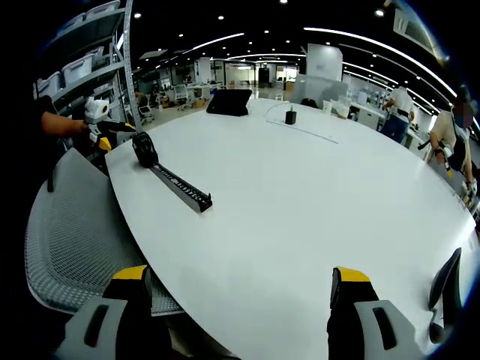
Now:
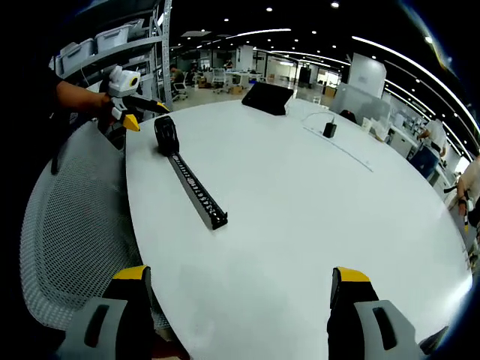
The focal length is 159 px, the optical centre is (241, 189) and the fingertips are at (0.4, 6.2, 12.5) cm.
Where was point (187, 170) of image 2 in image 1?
[169, 173]
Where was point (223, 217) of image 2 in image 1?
[207, 199]
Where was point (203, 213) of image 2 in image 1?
[190, 201]
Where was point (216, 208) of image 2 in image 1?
[200, 194]
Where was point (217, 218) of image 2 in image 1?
[203, 201]
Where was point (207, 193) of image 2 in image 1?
[190, 185]
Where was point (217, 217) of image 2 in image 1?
[202, 200]
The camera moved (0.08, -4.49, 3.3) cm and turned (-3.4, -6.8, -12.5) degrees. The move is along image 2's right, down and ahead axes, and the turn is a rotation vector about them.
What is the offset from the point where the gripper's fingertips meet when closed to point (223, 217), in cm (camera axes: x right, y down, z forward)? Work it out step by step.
Same point in image 1: (207, 199)
Lens distortion: small
Corrected for the turn = (207, 199) rotated by (3.4, 6.8, 12.5) degrees = (226, 184)
Disparity in y = 184 - 217 = -33 px
Pixels from centre = 184 - 189 = -5 px
Depth = (focal length * move down - pixels from centre * move ahead) / disparity = (159 * (-4.49) - (-5) * 3.3) / (-33) = (-713.91 - (-16.5)) / (-33) = -697.41 / (-33) = 21.1 cm
Right of the camera = (x - centre x) * depth / focal length = (223 - 241) * 21.1 / 159 = -2.4 cm
Down from the camera = (y - centre y) * depth / focal length = (217 - 189) * 21.1 / 159 = 3.7 cm
Offset = (right, down, depth) - fingertips = (-2.4, 3.7, 21.1) - (0.4, 6.2, 12.5) = (-2.8, -2.5, 8.6) cm
Is that point where the fingertips would close? no
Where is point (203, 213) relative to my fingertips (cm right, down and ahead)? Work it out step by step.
Same point in image 1: (190, 201)
Lens distortion: small
Corrected for the turn = (190, 201) rotated by (3.4, 6.8, 12.5) degrees = (210, 182)
Disparity in y = 182 - 213 = -31 px
Pixels from centre = 182 - 189 = -7 px
Depth = (focal length * move down - pixels from centre * move ahead) / disparity = (159 * (-4.49) - (-7) * 3.3) / (-31) = (-713.91 - (-23.1)) / (-31) = -690.81 / (-31) = 22.3 cm
Right of the camera: about -5.5 cm
Down from the camera: about 3.4 cm
Offset = (right, down, depth) - fingertips = (-5.5, 3.4, 22.3) - (0.4, 6.2, 12.5) = (-5.9, -2.8, 9.8) cm
Is that point where the fingertips would close? no
